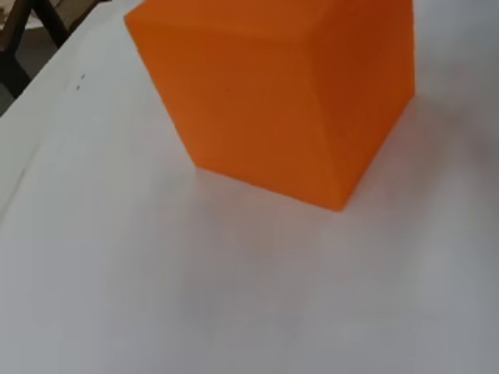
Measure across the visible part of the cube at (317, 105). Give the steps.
Physical size ~ 6.8 cm
Edge pixels: (166, 105), (406, 105)
Apparent size = 406 - 166 = 240 px
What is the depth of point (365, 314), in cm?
10.2
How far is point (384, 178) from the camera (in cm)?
12.4
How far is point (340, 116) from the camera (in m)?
0.108
